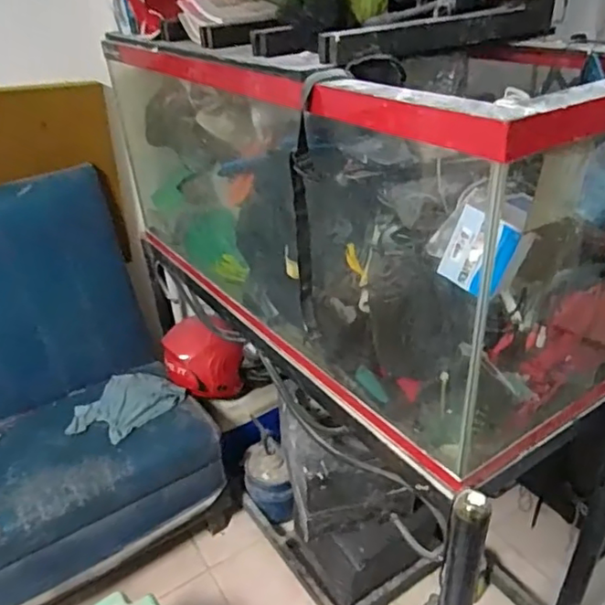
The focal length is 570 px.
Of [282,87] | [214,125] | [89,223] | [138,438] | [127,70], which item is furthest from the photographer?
[89,223]

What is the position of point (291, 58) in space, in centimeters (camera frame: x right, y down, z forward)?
(-1.8, -38.3, 92.3)

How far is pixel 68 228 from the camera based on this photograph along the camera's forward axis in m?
1.731

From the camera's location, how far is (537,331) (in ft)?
2.675

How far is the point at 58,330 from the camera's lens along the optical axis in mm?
1814

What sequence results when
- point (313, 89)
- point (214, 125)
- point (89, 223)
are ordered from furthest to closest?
point (89, 223), point (214, 125), point (313, 89)

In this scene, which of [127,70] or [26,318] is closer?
[127,70]

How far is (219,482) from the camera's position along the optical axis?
163.8 centimetres

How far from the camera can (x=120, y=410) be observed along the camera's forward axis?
165.5cm

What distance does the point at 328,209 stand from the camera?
2.842 ft

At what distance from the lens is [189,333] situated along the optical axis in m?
1.770

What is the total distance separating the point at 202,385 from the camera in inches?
68.51

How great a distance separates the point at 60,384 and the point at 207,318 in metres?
0.625

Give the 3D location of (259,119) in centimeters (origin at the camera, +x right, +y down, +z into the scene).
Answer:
(-8.5, -34.9, 111.6)

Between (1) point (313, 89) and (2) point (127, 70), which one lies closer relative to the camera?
(1) point (313, 89)

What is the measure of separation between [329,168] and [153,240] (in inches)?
36.96

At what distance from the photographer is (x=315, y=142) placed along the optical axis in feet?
2.637

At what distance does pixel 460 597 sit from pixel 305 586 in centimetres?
79.3

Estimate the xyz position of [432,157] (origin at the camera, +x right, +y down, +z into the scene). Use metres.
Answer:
(0.190, -0.210, 0.845)

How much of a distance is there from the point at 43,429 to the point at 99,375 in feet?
0.849

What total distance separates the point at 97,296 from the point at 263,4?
104.5 centimetres

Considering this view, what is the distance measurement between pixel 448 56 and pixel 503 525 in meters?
1.346

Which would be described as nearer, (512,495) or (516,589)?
(516,589)
